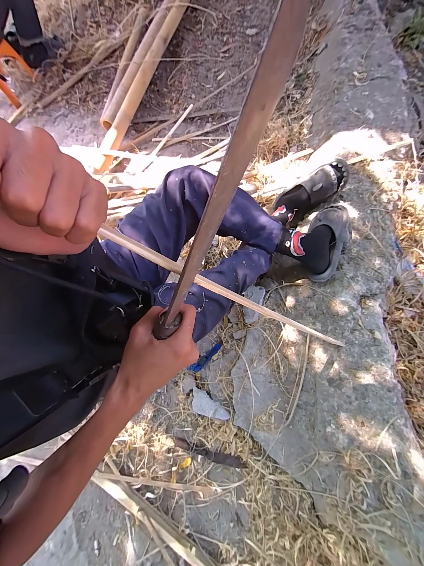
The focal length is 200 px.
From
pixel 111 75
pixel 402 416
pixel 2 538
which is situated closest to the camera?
pixel 2 538

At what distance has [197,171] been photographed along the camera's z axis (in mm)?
562

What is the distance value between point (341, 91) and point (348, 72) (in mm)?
103

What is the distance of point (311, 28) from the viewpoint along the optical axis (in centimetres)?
117.4

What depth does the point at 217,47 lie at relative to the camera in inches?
52.13

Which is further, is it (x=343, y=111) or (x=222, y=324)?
(x=343, y=111)

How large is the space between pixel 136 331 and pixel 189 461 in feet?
2.35

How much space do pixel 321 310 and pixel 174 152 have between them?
3.559ft

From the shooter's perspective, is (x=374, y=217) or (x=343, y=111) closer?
(x=374, y=217)

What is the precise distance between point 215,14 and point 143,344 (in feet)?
7.27

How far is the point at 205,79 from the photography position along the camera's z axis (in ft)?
4.13

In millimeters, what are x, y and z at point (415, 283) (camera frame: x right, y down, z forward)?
(794, 3, 784)

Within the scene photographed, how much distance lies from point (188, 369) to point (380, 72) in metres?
1.57

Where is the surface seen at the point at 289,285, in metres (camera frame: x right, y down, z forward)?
(0.291, 0.010, 0.759)

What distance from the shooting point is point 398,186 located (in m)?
0.79

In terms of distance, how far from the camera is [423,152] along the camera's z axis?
3.283 feet

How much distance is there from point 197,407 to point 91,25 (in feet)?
8.62

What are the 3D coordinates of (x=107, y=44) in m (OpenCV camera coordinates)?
(-0.749, -1.701, 1.432)

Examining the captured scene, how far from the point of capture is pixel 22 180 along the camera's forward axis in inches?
4.56

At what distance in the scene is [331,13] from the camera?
112.4 centimetres

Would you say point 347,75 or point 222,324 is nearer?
point 222,324

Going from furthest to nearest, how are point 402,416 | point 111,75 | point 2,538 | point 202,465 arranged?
point 111,75 → point 202,465 → point 402,416 → point 2,538

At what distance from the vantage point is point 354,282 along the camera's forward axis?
26.78 inches
